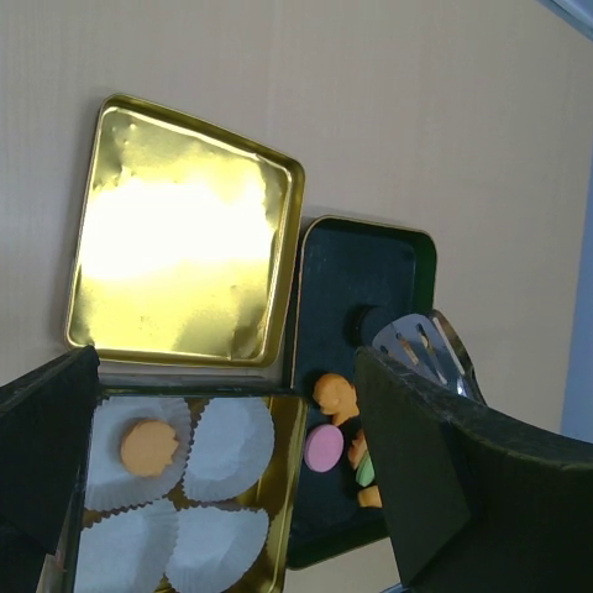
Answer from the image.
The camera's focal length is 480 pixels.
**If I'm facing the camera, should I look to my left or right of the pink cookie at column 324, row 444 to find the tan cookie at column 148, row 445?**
Right

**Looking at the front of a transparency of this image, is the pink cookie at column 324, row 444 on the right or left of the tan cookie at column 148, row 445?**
Right

